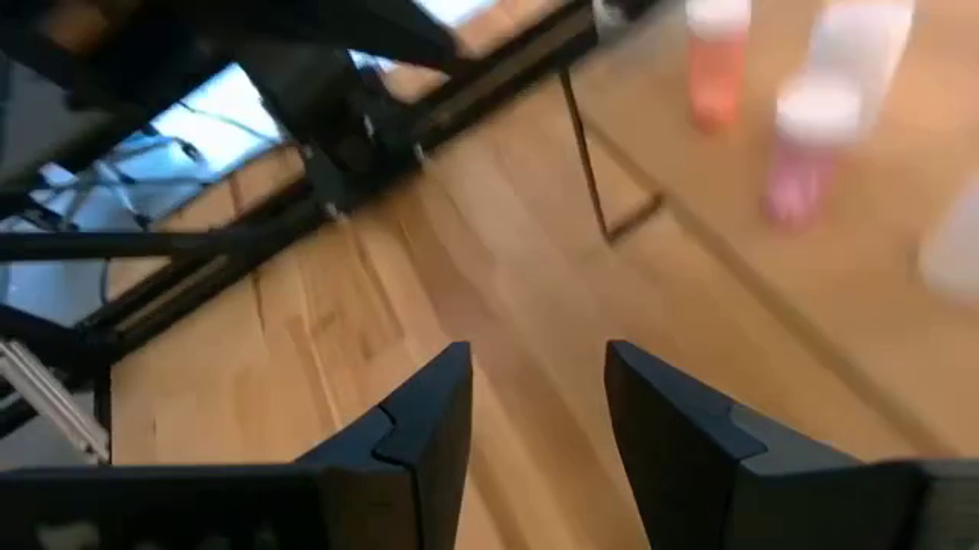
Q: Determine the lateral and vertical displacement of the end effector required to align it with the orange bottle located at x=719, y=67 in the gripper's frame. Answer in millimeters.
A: right: 91 mm, up: 66 mm
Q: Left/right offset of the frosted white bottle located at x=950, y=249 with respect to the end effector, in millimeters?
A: right: 170 mm
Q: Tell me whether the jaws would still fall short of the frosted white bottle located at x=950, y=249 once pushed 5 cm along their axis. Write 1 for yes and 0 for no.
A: 1
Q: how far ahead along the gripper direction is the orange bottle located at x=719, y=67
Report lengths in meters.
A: 0.151 m
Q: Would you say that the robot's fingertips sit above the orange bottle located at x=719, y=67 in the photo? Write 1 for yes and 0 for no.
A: 0
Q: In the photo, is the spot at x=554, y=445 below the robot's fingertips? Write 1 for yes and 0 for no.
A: 1
